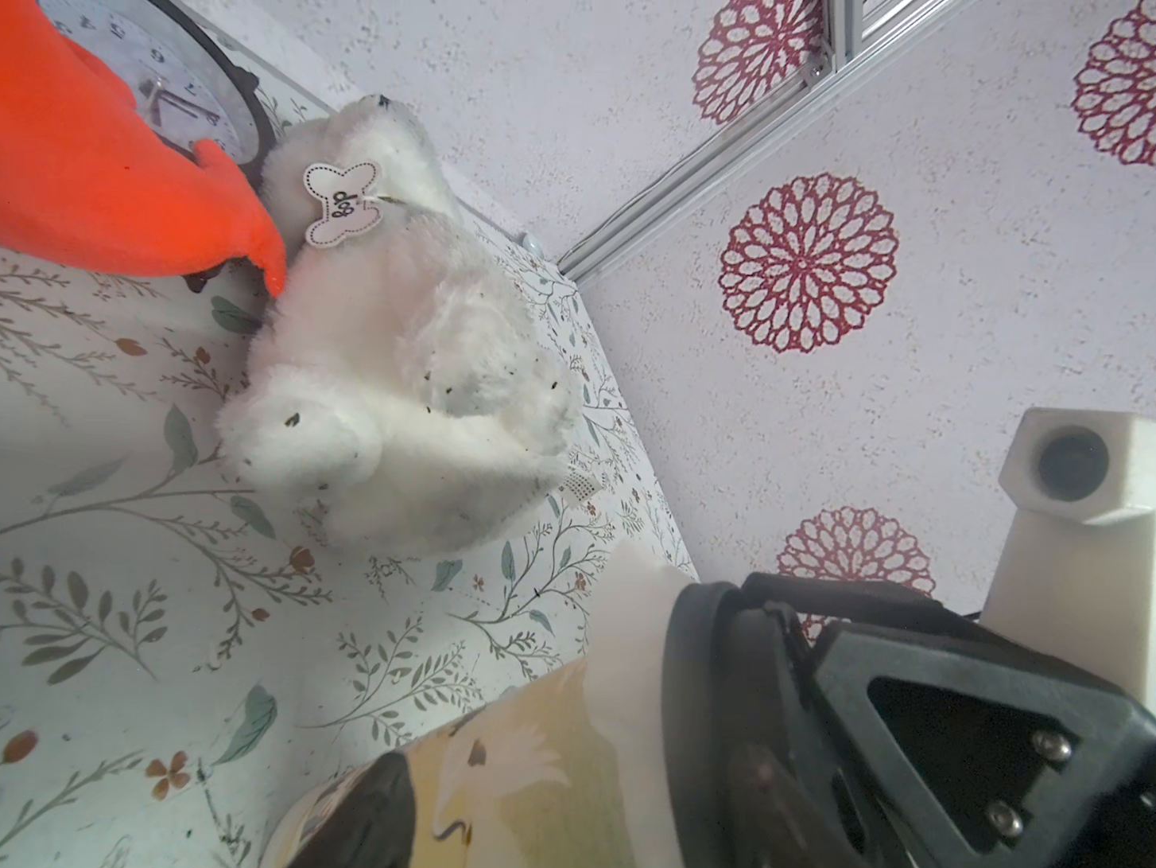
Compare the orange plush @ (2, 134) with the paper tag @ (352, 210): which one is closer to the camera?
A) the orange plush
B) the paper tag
A
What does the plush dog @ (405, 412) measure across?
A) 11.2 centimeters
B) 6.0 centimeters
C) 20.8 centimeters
A
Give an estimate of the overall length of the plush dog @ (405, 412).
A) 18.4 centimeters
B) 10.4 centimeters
A
